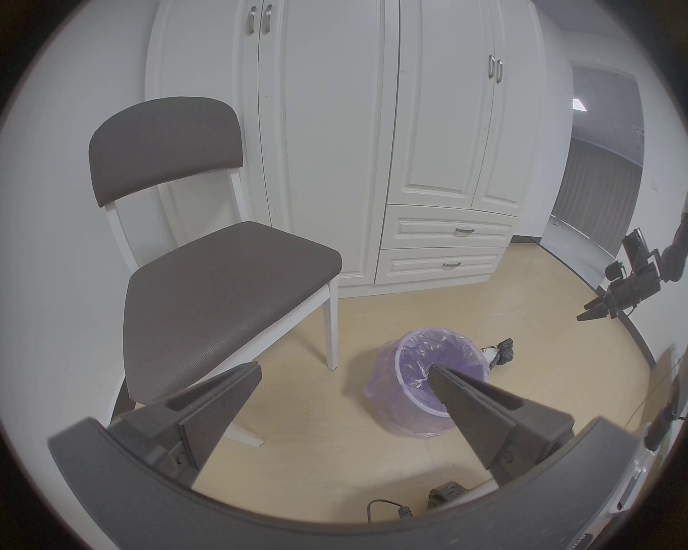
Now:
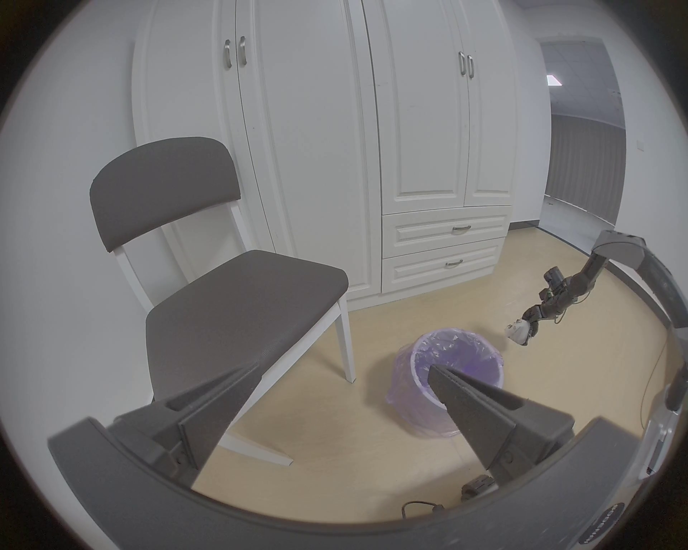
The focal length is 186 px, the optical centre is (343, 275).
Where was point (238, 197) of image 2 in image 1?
[240, 164]
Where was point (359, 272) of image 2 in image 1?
[355, 259]
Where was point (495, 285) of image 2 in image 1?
[488, 294]
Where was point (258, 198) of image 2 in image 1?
[261, 168]
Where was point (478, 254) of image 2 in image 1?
[477, 259]
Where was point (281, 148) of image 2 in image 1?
[292, 120]
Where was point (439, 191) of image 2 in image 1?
[448, 189]
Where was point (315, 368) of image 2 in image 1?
[296, 350]
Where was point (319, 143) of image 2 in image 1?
[332, 120]
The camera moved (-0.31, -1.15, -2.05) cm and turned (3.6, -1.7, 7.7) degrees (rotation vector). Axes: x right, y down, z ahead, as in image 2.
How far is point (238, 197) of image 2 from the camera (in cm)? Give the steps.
In image 1: (240, 164)
Lens distortion: too large to triangulate
Estimated depth ≈ 47.5 cm
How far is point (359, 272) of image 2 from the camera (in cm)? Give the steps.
In image 1: (355, 259)
Lens distortion: small
Without the rotation = (355, 259) rotated by (-3.6, 1.7, -7.7) degrees = (359, 269)
Shift in y = 269 - 272 = -3 px, too small to triangulate
Estimated depth ≈ 76.8 cm
